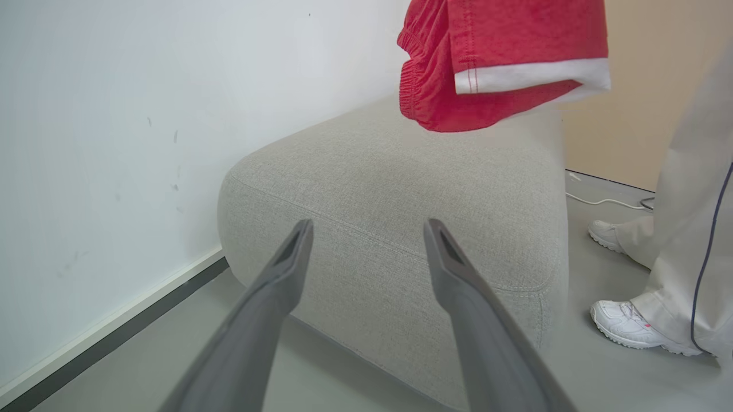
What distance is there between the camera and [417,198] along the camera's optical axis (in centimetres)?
38.9

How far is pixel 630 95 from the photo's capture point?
3.561ft

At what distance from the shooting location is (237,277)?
52.6 centimetres

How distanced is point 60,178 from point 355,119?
0.508 m

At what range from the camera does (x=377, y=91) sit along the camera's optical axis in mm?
1046

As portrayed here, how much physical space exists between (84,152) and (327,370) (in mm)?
533

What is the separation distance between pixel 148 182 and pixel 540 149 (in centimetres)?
75.1

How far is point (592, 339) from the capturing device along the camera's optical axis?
0.622 m

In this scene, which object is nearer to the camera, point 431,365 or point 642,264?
point 431,365

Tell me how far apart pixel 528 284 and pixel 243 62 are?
2.102 feet

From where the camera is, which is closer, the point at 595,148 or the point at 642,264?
the point at 642,264

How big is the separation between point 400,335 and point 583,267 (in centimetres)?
73.7

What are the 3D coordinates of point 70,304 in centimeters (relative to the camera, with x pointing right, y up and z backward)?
(-49.9, -14.4, -43.4)

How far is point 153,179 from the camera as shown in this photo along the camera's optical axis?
1.604 ft

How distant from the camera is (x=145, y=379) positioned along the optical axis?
0.479 meters

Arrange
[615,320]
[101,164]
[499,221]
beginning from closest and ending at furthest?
1. [499,221]
2. [101,164]
3. [615,320]

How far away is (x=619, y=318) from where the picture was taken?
0.602 m

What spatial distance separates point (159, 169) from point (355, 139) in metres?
0.362

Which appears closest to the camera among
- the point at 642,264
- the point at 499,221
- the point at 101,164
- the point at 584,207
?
the point at 499,221

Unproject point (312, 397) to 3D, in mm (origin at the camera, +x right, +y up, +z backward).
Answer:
(-98, -317, -483)

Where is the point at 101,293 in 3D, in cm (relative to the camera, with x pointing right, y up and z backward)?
(-47.8, -13.3, -47.3)

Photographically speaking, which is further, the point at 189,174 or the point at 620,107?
the point at 620,107

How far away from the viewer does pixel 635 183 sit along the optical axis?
3.964 ft
